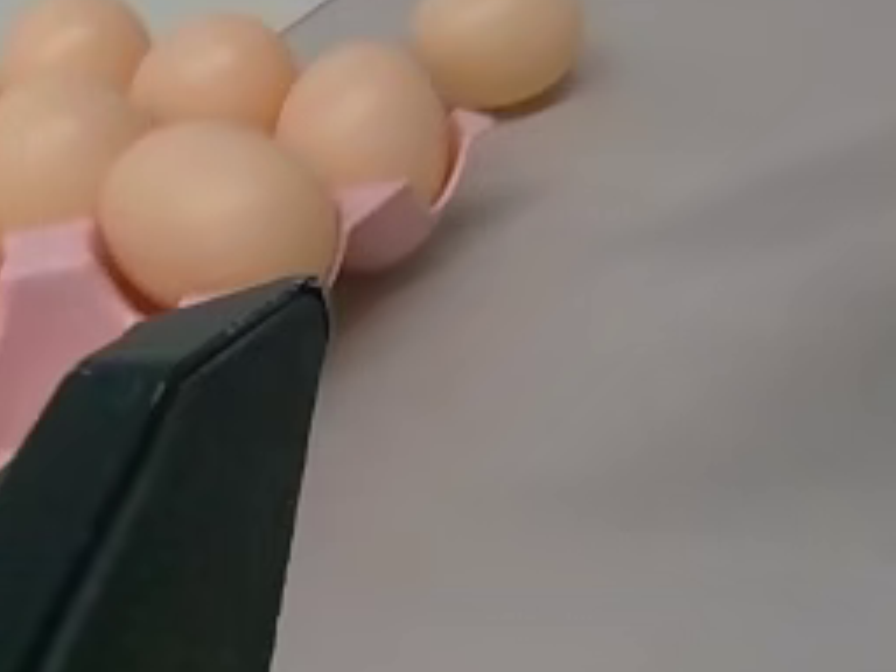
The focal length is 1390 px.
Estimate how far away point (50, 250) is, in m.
0.270
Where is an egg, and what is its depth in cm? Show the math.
Position in the image: (208, 215)
Endpoints: (103, 228), (320, 187)
Size in the image = sqrt((320 - 103)^2 + (228 - 187)^2) = 221 px
Physical size ≈ 4.2 cm
Depth = focal length * physical size / size in the image = 1390 * 4.2 / 221 = 26.4 cm
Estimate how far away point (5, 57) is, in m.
0.344
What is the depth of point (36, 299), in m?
0.264
